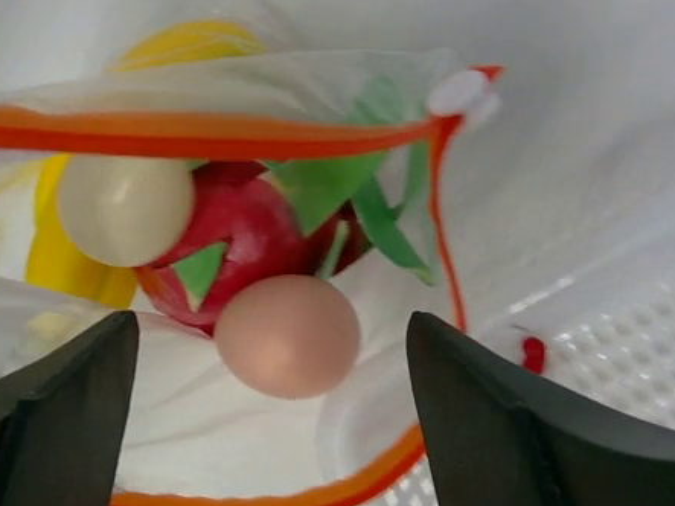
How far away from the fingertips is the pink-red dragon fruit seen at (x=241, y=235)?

7.3 centimetres

